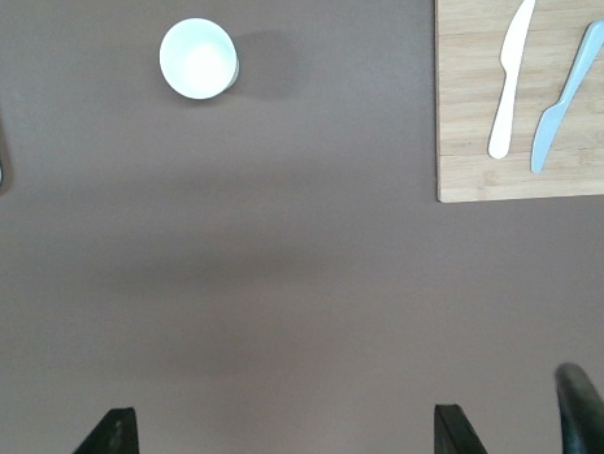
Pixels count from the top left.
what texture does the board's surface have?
light wood grain
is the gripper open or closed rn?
The gripper is open, with its fingers spread apart.
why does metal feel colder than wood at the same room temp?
Metal conducts heat away from your skin faster than wood does.
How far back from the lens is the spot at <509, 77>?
Approx. 55.3 centimetres
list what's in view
A white cup, a light wooden board with a white knife and a light blue knife on it, dark gripper parts, and a partly visible dark object at the left edge.
